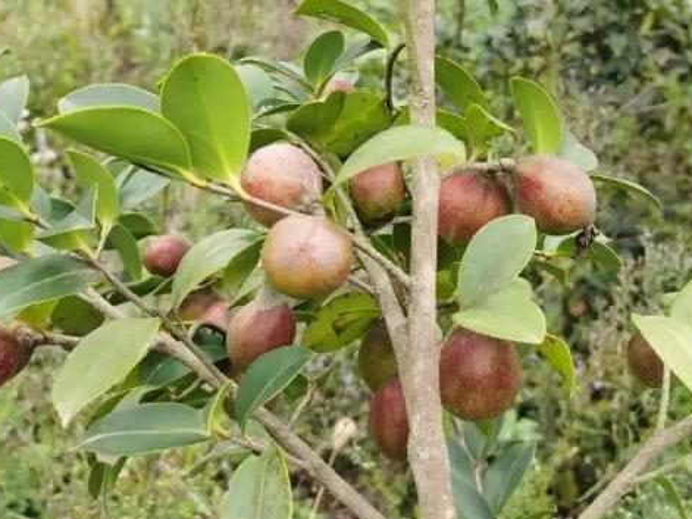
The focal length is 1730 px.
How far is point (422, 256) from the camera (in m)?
0.747
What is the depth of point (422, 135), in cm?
69.8
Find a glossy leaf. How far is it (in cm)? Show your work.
Pixel: (209, 113)
Edges: (190, 55), (234, 185)
Span in the image = sqrt((234 - 190)^2 + (185 - 55)^2) = 137 px
Physical span ≈ 5.7 cm
Depth = focal length * physical span / span in the image = 1730 * 5.7 / 137 = 72.0 cm
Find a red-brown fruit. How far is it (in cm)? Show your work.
Pixel: (478, 375)
Edges: (473, 333), (484, 418)
Span in the image = sqrt((484 - 473)^2 + (418 - 333)^2) = 86 px
Physical span ≈ 3.8 cm
Depth = focal length * physical span / span in the image = 1730 * 3.8 / 86 = 76.4 cm
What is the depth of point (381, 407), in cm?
82.8
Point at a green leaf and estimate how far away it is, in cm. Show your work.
Pixel: (127, 135)
Edges: (43, 121), (190, 152)
Span in the image = sqrt((190 - 43)^2 + (152 - 121)^2) = 150 px
Physical span ≈ 6.0 cm
Depth = focal length * physical span / span in the image = 1730 * 6.0 / 150 = 69.2 cm
